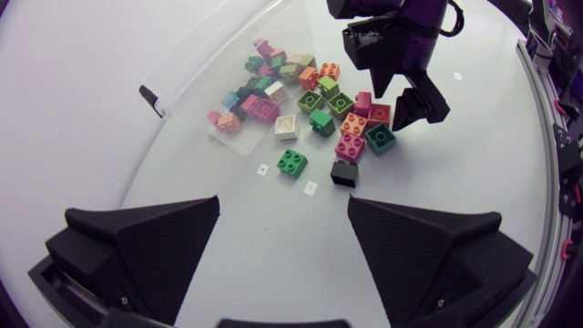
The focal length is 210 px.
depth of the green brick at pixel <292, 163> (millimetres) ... 284
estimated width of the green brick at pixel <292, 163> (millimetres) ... 35
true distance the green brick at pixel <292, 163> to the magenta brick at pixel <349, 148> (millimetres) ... 79
